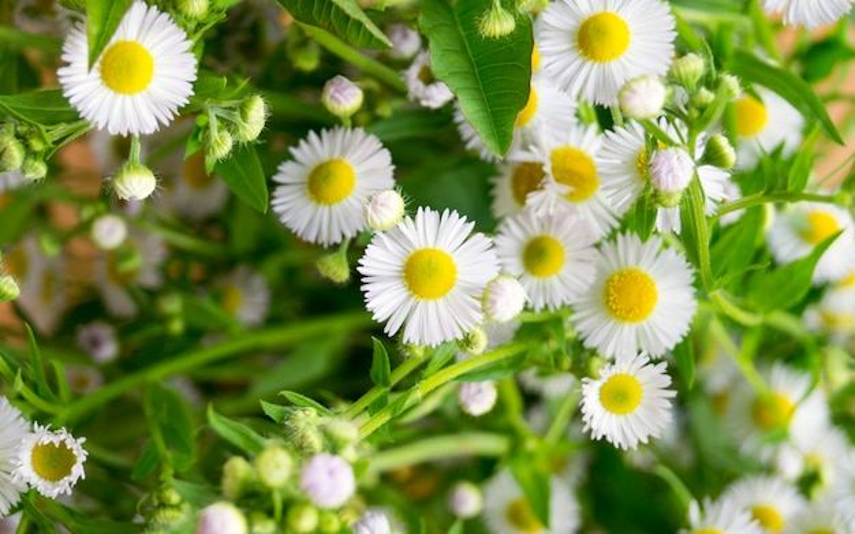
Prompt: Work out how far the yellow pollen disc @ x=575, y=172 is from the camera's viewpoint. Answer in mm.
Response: 227 millimetres

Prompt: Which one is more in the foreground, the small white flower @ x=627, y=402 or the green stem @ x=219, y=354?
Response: The small white flower

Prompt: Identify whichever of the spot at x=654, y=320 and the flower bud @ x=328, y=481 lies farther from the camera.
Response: The spot at x=654, y=320

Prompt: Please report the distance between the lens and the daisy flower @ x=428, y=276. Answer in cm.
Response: 21.1 centimetres

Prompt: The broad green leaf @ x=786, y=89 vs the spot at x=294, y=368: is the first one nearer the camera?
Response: Yes

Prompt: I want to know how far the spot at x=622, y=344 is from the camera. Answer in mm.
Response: 223 millimetres

